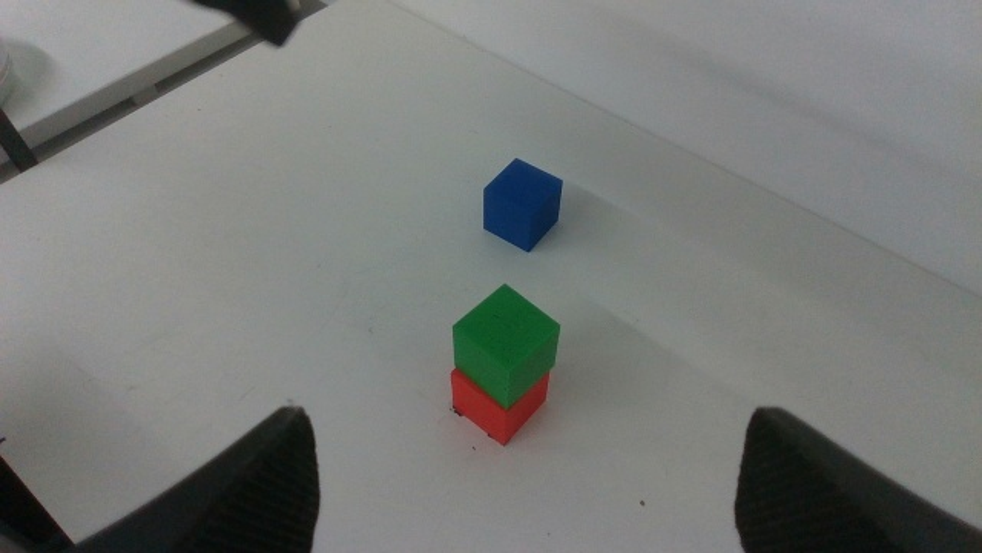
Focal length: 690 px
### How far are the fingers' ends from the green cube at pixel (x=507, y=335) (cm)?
31.6

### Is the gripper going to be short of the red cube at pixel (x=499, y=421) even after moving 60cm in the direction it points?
no

